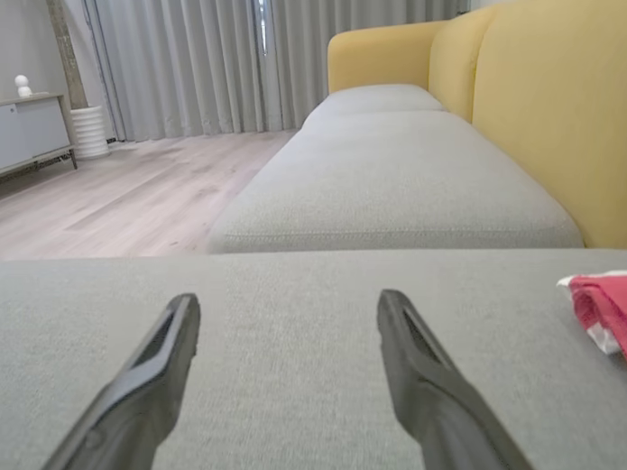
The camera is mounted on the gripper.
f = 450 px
The picture puts pixel (547, 238) at a depth of twenty-four inches.
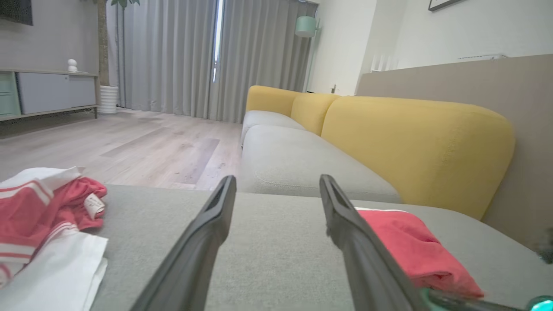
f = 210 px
The picture puts pixel (261, 174) at a depth of twenty-eight inches.
